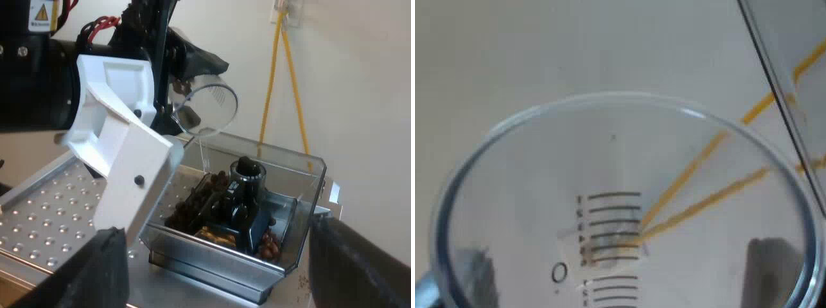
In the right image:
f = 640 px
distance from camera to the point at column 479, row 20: 76 centimeters
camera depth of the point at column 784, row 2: 87 centimeters
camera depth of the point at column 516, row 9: 79 centimeters
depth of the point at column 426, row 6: 72 centimeters
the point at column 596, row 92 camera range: 83 centimeters
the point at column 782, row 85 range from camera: 87 centimeters
